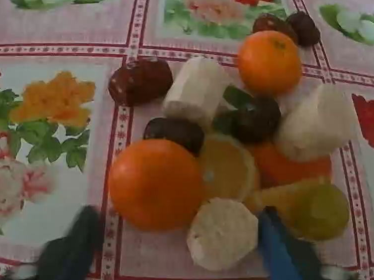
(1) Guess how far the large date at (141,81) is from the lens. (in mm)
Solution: 137 mm from the camera.
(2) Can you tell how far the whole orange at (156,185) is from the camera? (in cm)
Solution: It's about 10.3 cm away.
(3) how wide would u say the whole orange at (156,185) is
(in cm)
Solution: 3.5 cm
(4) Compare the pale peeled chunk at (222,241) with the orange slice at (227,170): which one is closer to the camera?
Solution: the pale peeled chunk
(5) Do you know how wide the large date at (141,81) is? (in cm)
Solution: About 2.1 cm.
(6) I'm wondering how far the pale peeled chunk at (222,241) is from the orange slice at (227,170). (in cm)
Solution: Best guess: 4.4 cm.
